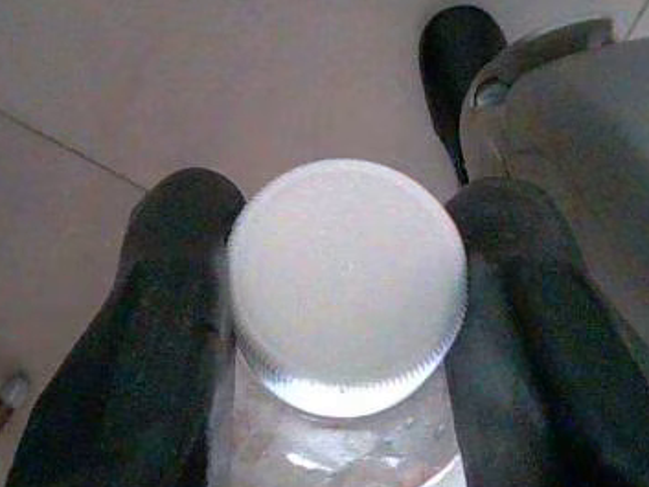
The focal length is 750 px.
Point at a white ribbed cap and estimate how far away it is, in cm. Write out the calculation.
Location: (344, 252)
Edge pixels: (340, 161), (356, 416)
Span in pixels = sqrt((356 - 340)**2 + (416 - 161)**2) = 256 px
True span ~ 3.0 cm
Depth = focal length * true span / span in pixels = 750 * 3.0 / 256 = 8.8 cm
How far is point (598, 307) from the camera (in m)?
0.072
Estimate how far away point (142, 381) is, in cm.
6.3
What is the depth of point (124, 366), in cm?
6.4
